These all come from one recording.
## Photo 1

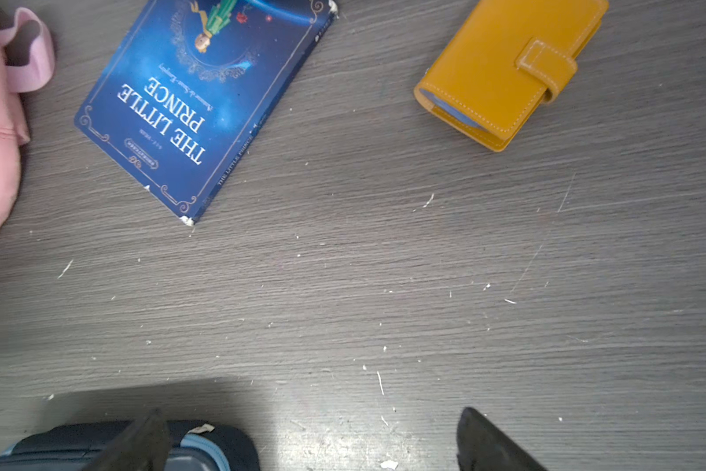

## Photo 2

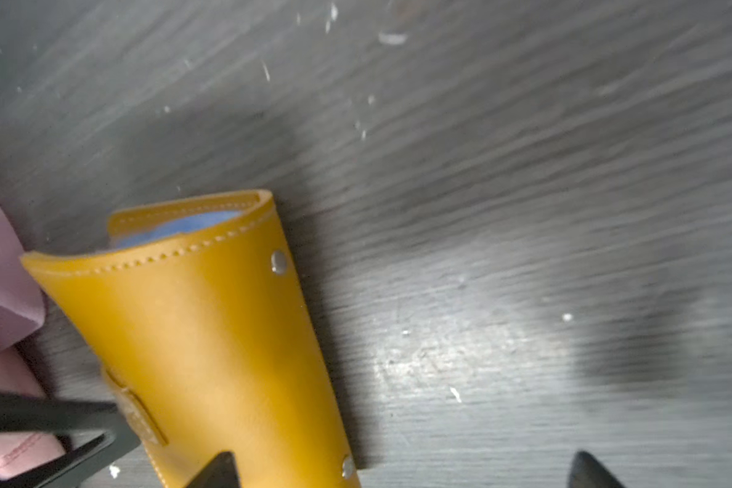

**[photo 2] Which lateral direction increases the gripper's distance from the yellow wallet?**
right

